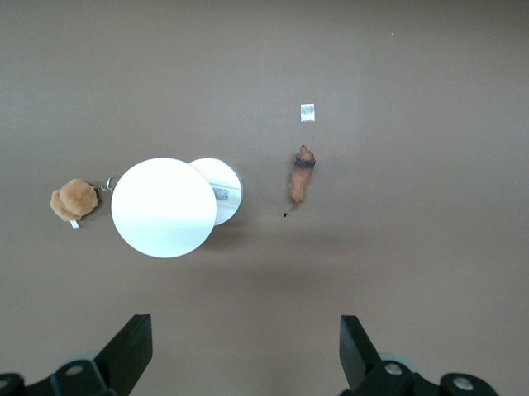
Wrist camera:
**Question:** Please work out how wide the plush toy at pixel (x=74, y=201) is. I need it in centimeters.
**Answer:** Around 7.6 cm.

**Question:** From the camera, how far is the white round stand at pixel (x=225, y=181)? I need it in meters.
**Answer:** Around 0.548 m.

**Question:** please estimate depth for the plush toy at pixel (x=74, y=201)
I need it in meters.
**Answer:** Around 0.544 m.

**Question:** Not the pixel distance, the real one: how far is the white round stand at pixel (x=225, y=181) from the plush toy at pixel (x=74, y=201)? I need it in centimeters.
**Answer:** Around 26.0 cm.

